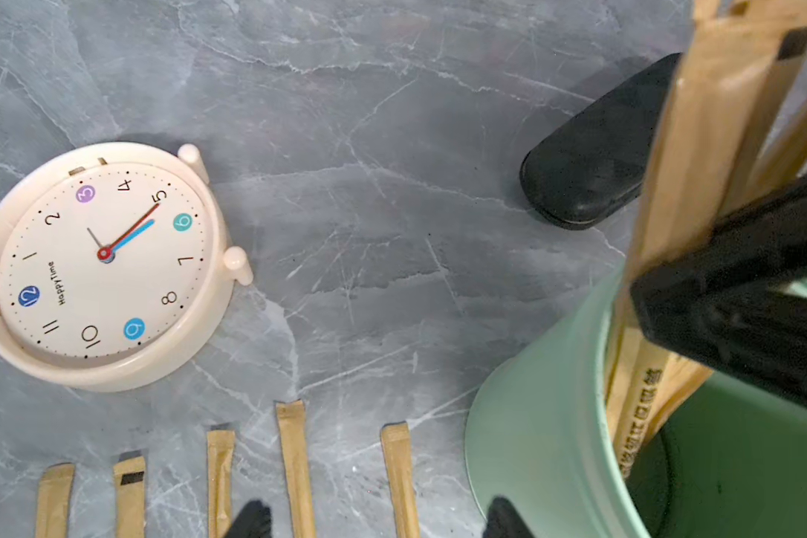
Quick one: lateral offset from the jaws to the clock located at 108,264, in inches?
From here, 5.7 in left.
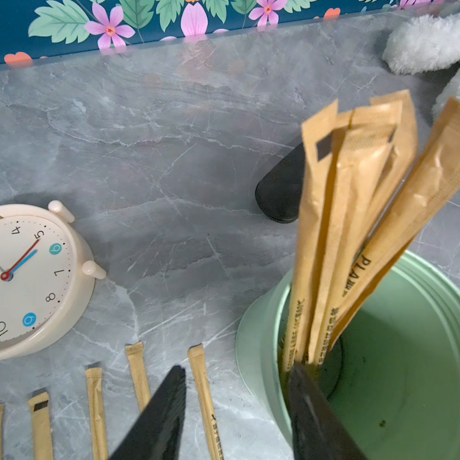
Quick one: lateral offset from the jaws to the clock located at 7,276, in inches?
From here, 8.0 in left.
